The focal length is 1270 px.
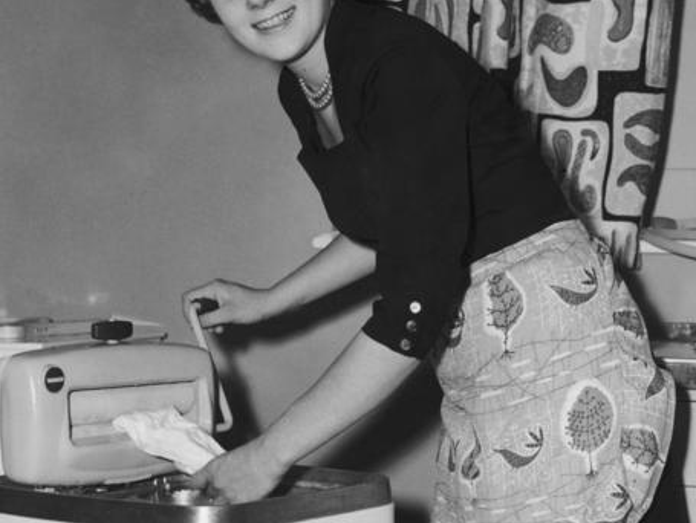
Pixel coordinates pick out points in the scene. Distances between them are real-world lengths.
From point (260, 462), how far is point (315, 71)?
477 millimetres

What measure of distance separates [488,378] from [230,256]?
1.28 m

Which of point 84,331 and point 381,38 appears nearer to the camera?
point 381,38

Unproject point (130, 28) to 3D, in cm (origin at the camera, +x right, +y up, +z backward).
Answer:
(-45, 49, -267)

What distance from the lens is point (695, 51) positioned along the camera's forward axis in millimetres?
2484

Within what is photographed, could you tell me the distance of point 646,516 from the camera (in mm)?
1459

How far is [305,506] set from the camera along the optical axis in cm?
134

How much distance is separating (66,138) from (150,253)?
30 centimetres

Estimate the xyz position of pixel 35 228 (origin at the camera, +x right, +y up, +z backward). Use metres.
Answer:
(-0.66, 0.07, -2.72)

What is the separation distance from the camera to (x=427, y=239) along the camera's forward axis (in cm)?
127

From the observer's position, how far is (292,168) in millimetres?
2620

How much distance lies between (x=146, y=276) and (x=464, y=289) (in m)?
1.36

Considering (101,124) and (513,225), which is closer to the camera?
(513,225)

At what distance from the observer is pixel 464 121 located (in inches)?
51.8

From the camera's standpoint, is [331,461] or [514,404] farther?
[331,461]

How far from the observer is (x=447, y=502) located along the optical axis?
5.01ft

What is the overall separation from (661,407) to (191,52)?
4.94 feet

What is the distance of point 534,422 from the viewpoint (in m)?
1.41

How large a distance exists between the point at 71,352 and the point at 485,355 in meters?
0.48

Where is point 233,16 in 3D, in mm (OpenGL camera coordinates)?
(-128, 275, -1428)

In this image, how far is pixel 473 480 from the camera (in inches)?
57.0
